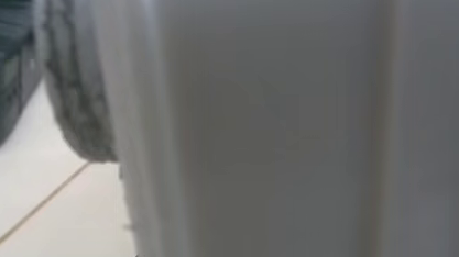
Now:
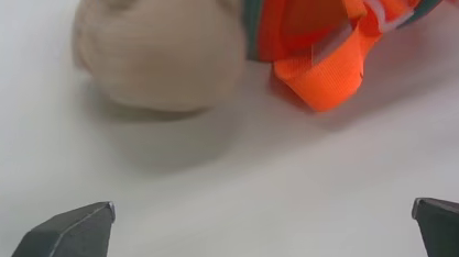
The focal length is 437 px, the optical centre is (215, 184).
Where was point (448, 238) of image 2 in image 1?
on the gripper
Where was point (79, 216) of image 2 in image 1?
on the gripper
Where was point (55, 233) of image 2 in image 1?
on the gripper
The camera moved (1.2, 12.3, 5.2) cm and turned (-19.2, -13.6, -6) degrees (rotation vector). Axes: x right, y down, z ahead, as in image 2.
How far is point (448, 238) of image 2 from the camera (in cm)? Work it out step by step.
In image 1: it moves with the camera, so can't triangulate
Estimated depth ≈ 8.8 cm
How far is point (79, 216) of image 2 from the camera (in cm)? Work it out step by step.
In image 1: it moves with the camera, so can't triangulate
Estimated depth ≈ 8.8 cm
